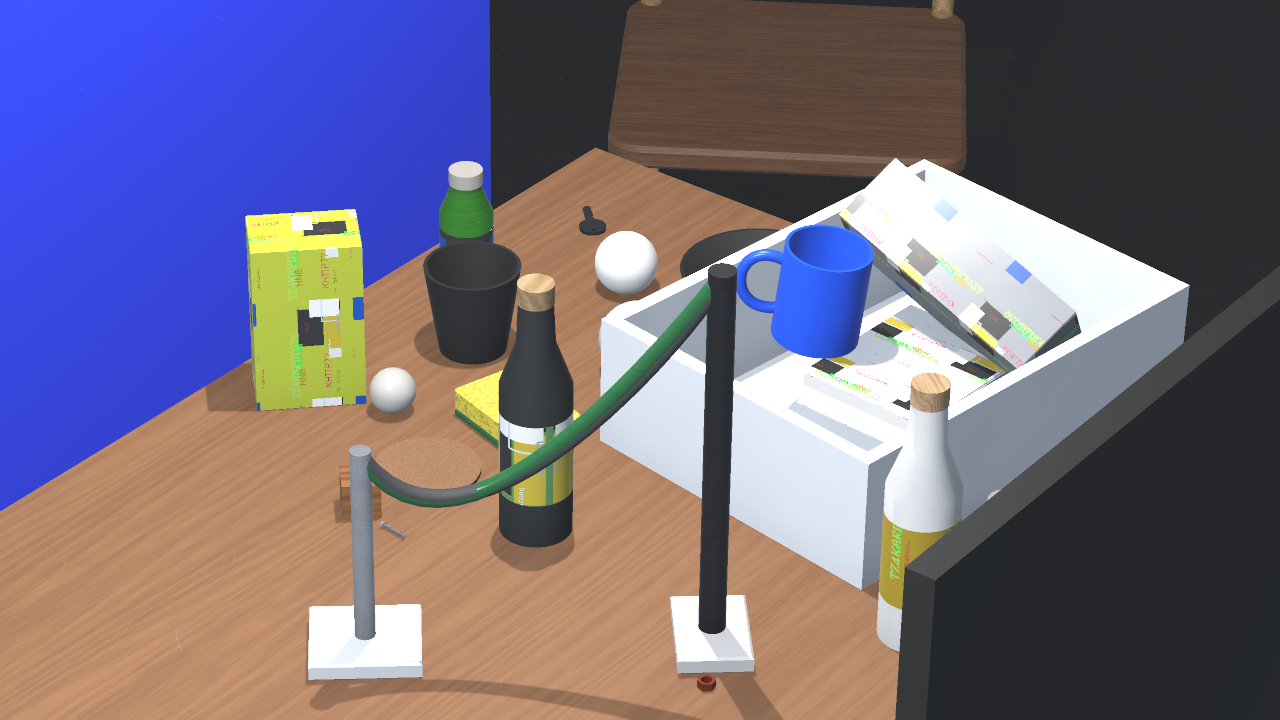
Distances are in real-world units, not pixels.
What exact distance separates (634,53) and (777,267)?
1626 mm

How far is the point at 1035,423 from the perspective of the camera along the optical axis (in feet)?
10.32

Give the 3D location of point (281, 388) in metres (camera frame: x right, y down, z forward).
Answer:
(-0.305, 0.024, 3.258)

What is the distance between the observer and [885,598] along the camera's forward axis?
2974mm

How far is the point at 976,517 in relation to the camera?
2.13 meters

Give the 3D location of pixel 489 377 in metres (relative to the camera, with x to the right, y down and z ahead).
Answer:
(-0.128, 0.015, 3.267)

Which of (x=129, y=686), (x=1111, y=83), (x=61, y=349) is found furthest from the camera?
(x=1111, y=83)

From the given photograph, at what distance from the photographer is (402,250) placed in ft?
12.19

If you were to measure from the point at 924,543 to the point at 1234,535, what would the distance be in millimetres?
549

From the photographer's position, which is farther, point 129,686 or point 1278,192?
point 1278,192

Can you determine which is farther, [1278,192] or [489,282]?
[1278,192]

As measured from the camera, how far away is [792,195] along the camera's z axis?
5517 mm

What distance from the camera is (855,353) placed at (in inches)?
126.29

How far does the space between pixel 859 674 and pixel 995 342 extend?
1.182 ft

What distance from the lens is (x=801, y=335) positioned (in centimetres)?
318.3

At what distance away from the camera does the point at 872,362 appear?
10.491 feet

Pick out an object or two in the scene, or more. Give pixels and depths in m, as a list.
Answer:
- cup (472,299): 3.288 m

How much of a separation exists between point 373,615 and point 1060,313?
0.64m
